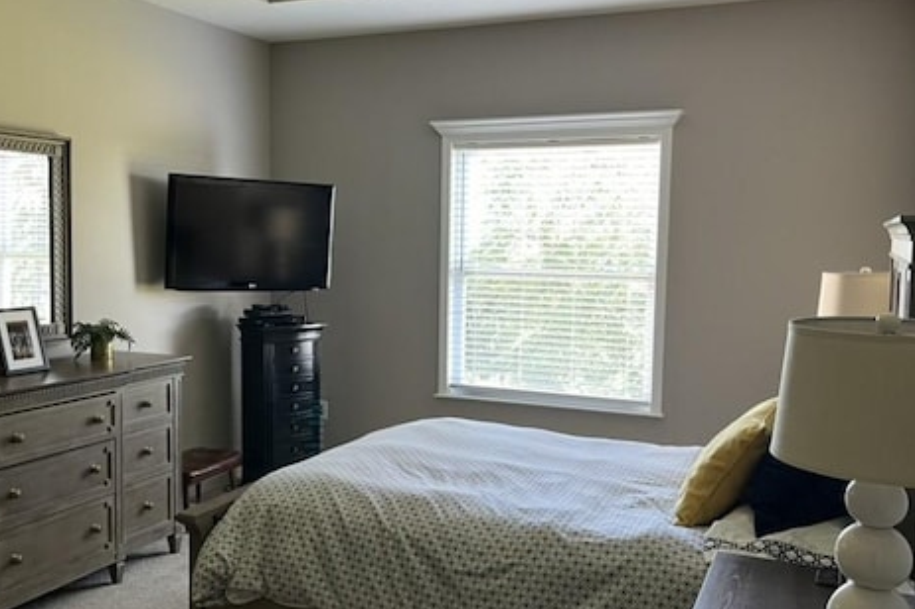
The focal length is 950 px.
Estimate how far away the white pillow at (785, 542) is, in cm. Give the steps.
Edge pixels: (707, 529), (835, 544)
Real span ≈ 34.1 cm
Span in pixels = √((835 - 707)² + (544 - 529)²) = 129 px
Depth = focal length · real span / span in pixels = 950 · 34.1 / 129 = 251.1 cm
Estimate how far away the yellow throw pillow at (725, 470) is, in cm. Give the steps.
Edge pixels: (766, 399), (693, 528)
Real span ≈ 42.5 cm
Span in pixels = √((766 - 693)² + (528 - 399)²) = 148 px
Depth = focal length · real span / span in pixels = 950 · 42.5 / 148 = 272.8 cm
